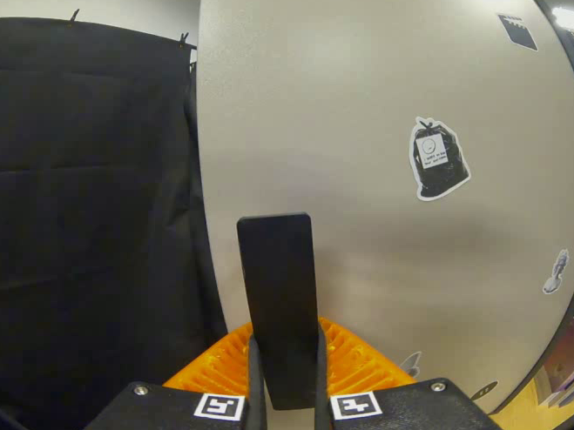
**Question:** Find the distance between the point at [385, 132] and the camera. No need to be exact.
**Answer:** roughly 14 cm

**Question:** The white cabinet door located at [374, 103] is how far from the camera? No need to be exact.
**Answer:** roughly 14 cm

**Question:** As seen in the photo, which lies farther from the camera: the point at [513, 124] or the point at [483, 300]?
**Answer:** the point at [483, 300]

**Question:** What distance is the point at [401, 350] from the camera at? No need to be exact.
**Answer:** roughly 16 cm

**Question:** distance camera the point at [250, 72]
No need to be exact.
**Answer:** roughly 16 cm

**Question:** What's the depth of the point at [399, 285] in this frame? No need to be exact.
**Answer:** roughly 16 cm

**Question:** Tell me the distance between the point at [434, 299] and the white cabinet door located at [374, 103]. No need to be exact.
**Answer:** roughly 14 cm

**Question:** How far apart are the point at [513, 124] and the point at [399, 285] in real space, point to point? No need to be exact.
**Answer:** roughly 13 cm

